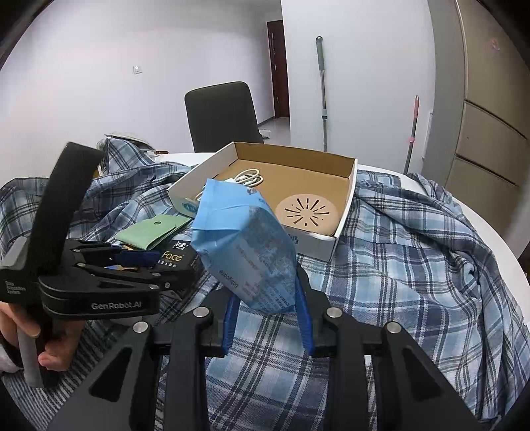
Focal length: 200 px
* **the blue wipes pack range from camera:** 79 millimetres
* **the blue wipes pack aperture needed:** 37 millimetres
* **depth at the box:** 205 millimetres
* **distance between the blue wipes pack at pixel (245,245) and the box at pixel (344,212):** 158 millimetres
